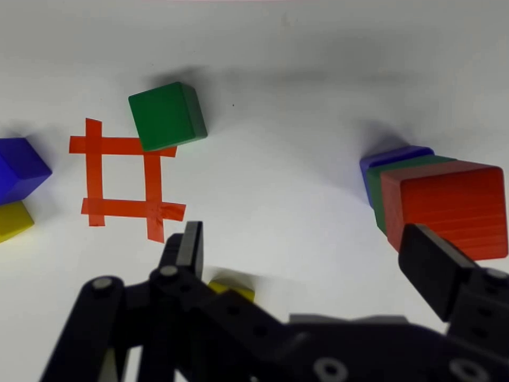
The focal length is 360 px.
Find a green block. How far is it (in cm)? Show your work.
Location: (165, 106)
Opposite edges: (159, 87), (176, 145)
Apparent span = √((176 − 159)² + (145 − 87)²) = 60 px
Real span ≈ 5.0 cm
Depth = focal length × real span ÷ apparent span = 360 × 5.0 ÷ 60 = 30.0 cm
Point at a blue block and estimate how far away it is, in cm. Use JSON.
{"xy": [5, 170], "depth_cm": 34.7}
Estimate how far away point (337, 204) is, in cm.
35.0
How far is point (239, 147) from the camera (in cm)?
35.6
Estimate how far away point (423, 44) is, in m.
0.32
